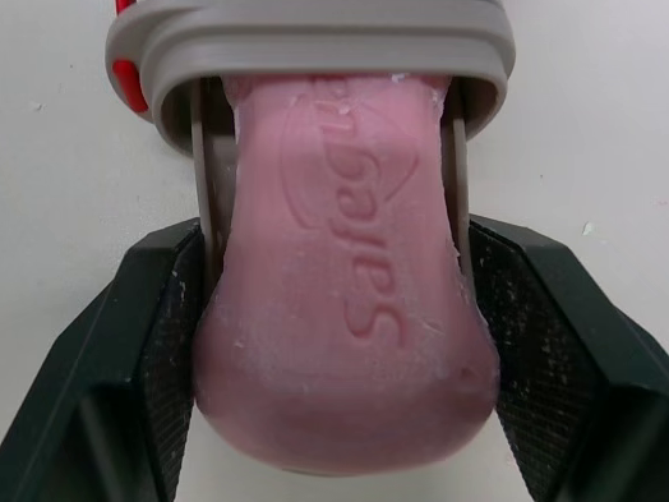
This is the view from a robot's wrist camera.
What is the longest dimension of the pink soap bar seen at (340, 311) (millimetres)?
60 mm.

